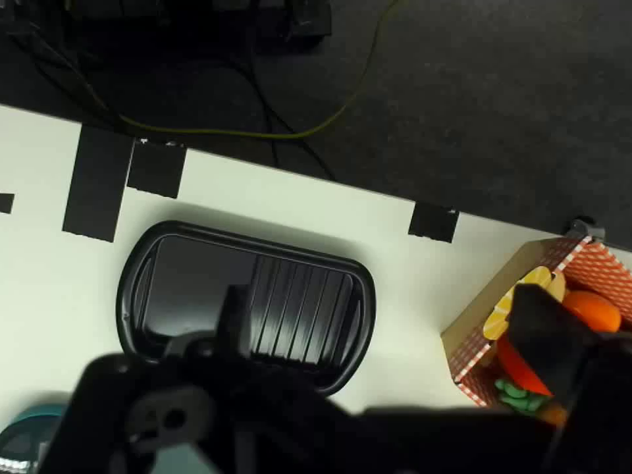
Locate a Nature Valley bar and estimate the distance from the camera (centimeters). Nature Valley bar not found
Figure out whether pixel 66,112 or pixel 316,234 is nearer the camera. Pixel 316,234
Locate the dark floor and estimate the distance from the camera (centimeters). 519,118, 128 centimeters
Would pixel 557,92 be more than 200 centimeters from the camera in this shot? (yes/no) No
